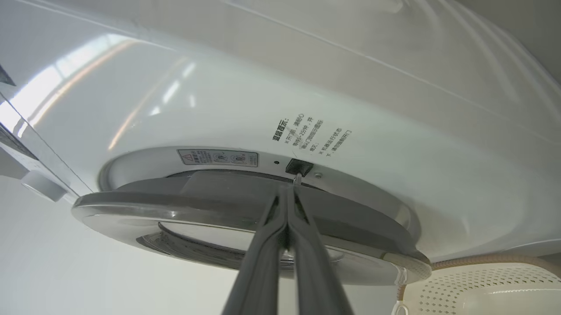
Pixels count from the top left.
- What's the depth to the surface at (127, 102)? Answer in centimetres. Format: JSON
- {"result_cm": 13.5}
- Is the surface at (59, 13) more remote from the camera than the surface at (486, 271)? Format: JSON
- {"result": false}
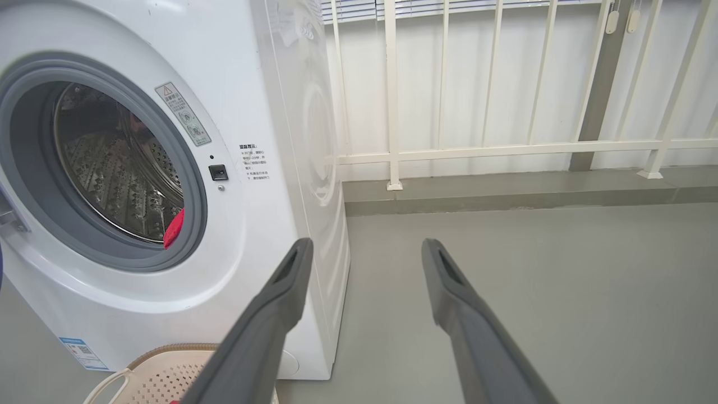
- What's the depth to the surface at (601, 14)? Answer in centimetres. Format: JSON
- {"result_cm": 97.5}
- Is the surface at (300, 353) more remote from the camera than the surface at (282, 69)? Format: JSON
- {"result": true}
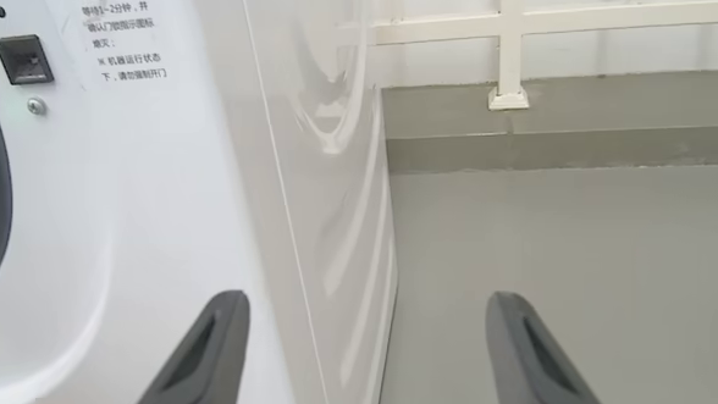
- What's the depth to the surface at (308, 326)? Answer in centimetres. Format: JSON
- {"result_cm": 38.2}
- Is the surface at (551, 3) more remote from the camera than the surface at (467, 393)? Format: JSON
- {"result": true}
